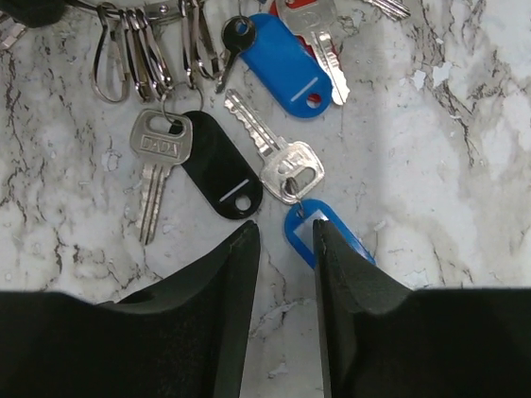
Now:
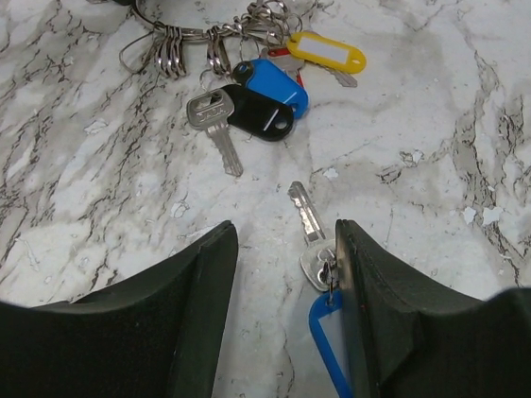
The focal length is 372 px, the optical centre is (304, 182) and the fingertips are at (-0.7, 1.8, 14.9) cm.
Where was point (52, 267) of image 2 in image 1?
[4, 263]
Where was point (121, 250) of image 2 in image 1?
[70, 224]
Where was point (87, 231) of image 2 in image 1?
[19, 215]
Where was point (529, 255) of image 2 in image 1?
[477, 109]
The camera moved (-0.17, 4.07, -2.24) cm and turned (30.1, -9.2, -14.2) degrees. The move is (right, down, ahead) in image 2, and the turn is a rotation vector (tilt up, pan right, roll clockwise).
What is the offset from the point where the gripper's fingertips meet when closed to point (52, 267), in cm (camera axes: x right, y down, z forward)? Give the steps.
In image 1: (4, 263)
Lens distortion: small
Corrected for the turn = (4, 263) rotated by (-30.1, 9.2, 14.2) degrees = (4, 400)
Disparity in y = 400 − 267 = 133 px
Pixels from centre = 400 − 182 = 218 px
Depth = (focal length × move down − pixels from centre × move ahead) / disparity = (372 × 4.07 − 218 × (-2.24)) / 133 = (1514.04 − (-488.32)) / 133 = 2002.36 / 133 = 15.1 cm
Right of the camera = (x − centre x) × depth / focal length = (52 − 304) × 15.1 / 372 = -10.2 cm
Down from the camera = (y − centre y) × depth / focal length = (267 − 182) × 15.1 / 372 = 3.5 cm
Offset = (right, down, depth) − fingertips = (-10.2, 3.5, 15.1) − (-0.7, 1.8, 14.9) = (-9.5, 1.7, 0.2) cm
Would the fingertips close on that exact spot? no
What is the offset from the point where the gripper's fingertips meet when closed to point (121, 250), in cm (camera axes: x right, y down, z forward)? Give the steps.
In image 1: (70, 224)
Lens distortion: small
Corrected for the turn = (70, 224) rotated by (-30.1, 9.2, 14.2) degrees = (87, 376)
Disparity in y = 376 − 250 = 126 px
Pixels from centre = 376 − 182 = 194 px
Depth = (focal length × move down − pixels from centre × move ahead) / disparity = (372 × 4.07 − 194 × (-2.24)) / 126 = (1514.04 − (-434.56)) / 126 = 1948.6 / 126 = 15.5 cm
Right of the camera = (x − centre x) × depth / focal length = (121 − 304) × 15.5 / 372 = -7.6 cm
Down from the camera = (y − centre y) × depth / focal length = (250 − 182) × 15.5 / 372 = 2.8 cm
Offset = (right, down, depth) − fingertips = (-7.6, 2.8, 15.5) − (-0.7, 1.8, 14.9) = (-6.9, 1.0, 0.6) cm
Would the fingertips close on that exact spot? no
